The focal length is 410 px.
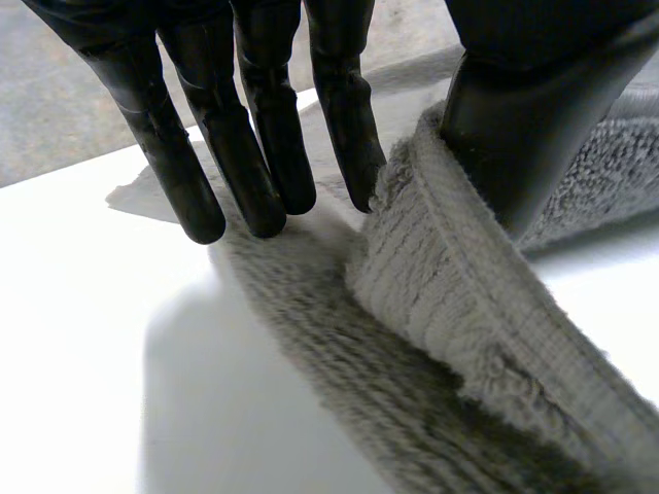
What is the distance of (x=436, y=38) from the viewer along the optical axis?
0.737 meters

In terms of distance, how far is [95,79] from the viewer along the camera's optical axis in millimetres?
566

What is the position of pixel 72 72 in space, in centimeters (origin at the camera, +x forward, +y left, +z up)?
(55.3, 35.6, 24.6)

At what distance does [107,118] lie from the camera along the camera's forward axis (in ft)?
1.938

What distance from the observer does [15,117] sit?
0.549 meters

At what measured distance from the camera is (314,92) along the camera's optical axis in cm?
65.0

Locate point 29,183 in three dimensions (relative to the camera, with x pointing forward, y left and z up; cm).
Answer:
(51.8, 38.9, 8.6)

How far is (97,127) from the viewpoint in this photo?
59.0 centimetres

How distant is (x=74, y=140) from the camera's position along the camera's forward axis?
585 millimetres

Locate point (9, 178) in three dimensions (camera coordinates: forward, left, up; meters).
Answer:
(0.572, 0.458, 0.103)

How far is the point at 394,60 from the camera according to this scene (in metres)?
0.722

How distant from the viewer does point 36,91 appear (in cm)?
54.6
